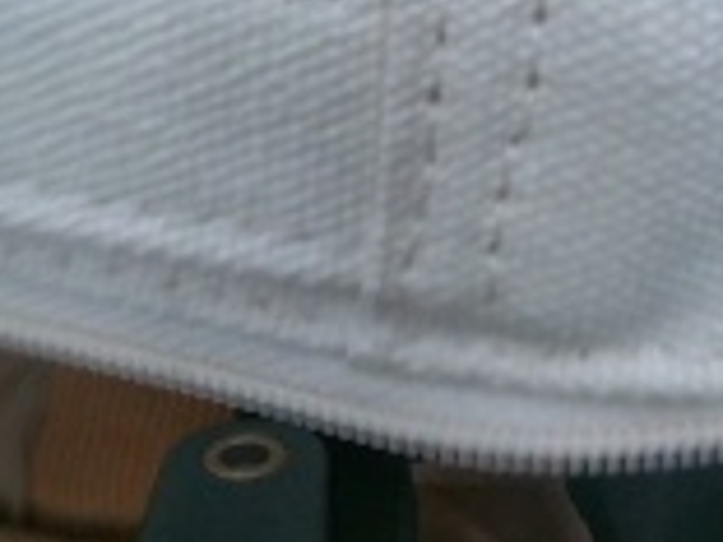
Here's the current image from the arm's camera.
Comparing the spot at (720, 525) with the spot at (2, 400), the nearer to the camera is the spot at (720, 525).
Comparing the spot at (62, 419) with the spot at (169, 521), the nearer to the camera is the spot at (169, 521).
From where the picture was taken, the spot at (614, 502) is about 8.2cm away.
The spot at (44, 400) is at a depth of 9.8cm.
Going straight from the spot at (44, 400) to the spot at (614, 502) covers 5.4cm.
